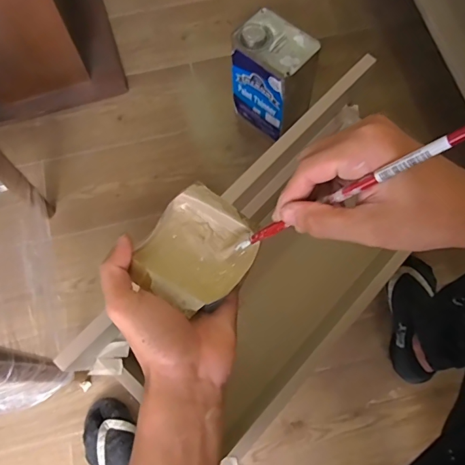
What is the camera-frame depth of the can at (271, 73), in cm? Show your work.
Edge pixels: (274, 12), (274, 140)
Real size across the view ≈ 27.9 cm
Size in the image = 140 - 12 = 128 px
Focal length ≈ 430 px
Distance from the camera = focal length × real size / size in the image = 430 × 27.9 / 128 = 93.7 cm
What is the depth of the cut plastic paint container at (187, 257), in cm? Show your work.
Edge pixels: (233, 206), (165, 300)
Real size across the view ≈ 9.6 cm
Size in the image = √((233 - 165)² + (300 - 206)²) = 116 px
Distance from the camera = focal length × real size / size in the image = 430 × 9.6 / 116 = 35.6 cm
